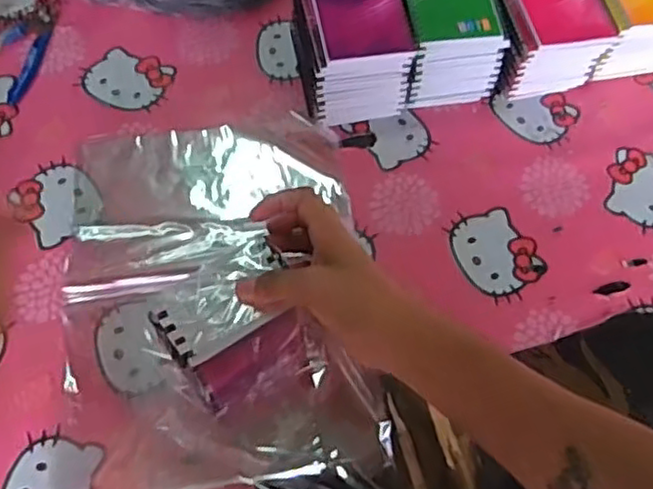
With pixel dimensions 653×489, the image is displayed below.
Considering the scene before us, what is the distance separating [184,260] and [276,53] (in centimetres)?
24.9

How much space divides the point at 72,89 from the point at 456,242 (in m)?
0.417

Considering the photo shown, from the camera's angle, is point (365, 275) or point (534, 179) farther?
point (534, 179)

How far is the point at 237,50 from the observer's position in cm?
71.1

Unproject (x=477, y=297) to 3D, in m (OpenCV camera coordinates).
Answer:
(0.135, 0.043, 0.616)

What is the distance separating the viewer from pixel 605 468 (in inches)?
16.03

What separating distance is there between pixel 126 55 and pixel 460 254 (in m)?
0.402

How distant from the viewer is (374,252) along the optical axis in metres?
0.632

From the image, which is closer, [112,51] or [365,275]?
[365,275]

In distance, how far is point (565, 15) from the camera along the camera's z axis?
627mm

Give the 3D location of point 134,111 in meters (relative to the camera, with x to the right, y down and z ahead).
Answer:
(-0.194, -0.138, 0.677)

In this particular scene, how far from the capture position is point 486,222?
0.640 m

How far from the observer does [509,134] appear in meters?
0.680

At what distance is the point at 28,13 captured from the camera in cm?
72.1

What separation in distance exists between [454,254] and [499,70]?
19.1 cm

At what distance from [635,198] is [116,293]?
1.627 feet

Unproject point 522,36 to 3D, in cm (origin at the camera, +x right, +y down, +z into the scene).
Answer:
(18.8, -20.2, 62.5)

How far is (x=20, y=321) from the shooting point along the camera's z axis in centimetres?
59.5

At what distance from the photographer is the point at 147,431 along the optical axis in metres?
0.566

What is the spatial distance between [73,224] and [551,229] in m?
0.444
